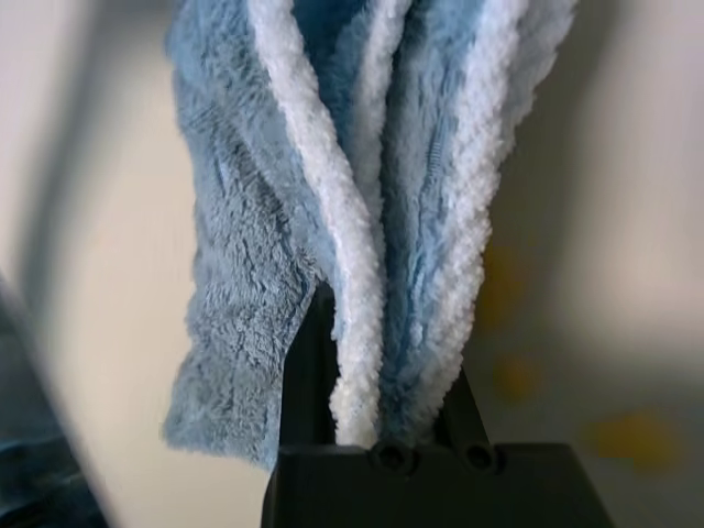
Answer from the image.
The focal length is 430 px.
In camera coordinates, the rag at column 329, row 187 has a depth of 0.091m.
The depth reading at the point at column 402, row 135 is 0.099m.
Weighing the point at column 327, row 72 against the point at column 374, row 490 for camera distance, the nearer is the point at column 374, row 490.
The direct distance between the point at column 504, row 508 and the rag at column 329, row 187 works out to 0.065m.
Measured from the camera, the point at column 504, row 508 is 0.062m away.
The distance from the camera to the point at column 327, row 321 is 0.109m.
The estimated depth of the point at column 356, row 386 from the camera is 0.088m.
